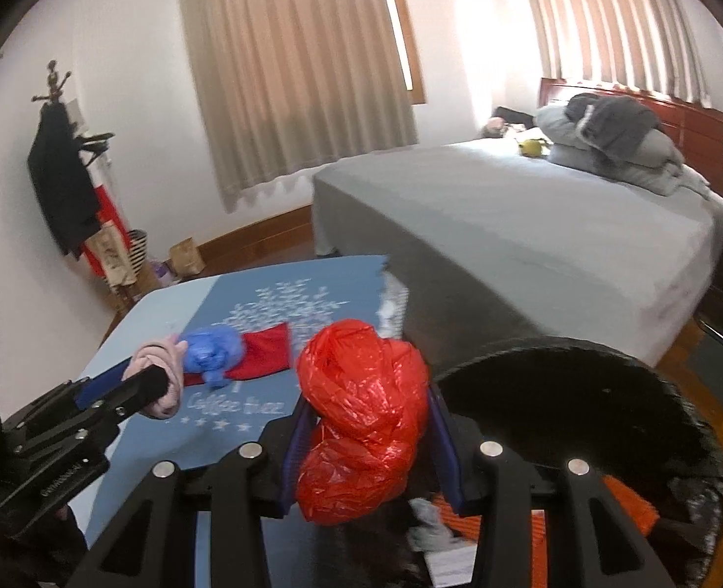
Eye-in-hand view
(1) Nearer to camera: pixel 122,320, or pixel 530,83?
Solution: Pixel 122,320
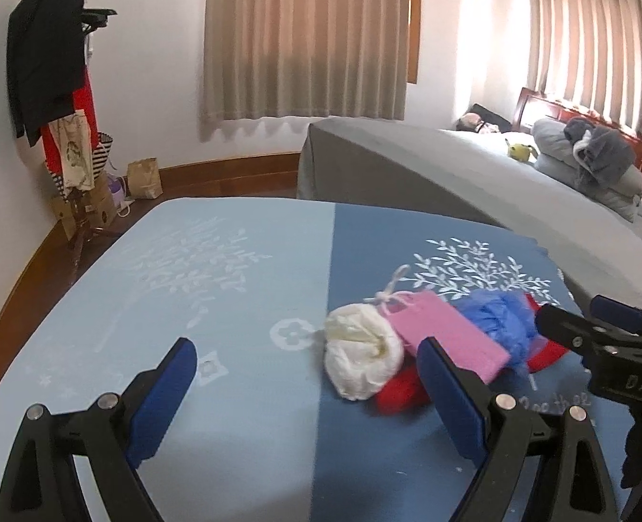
(2) Nearer to camera: pixel 448,48, or pixel 146,50?
Solution: Pixel 146,50
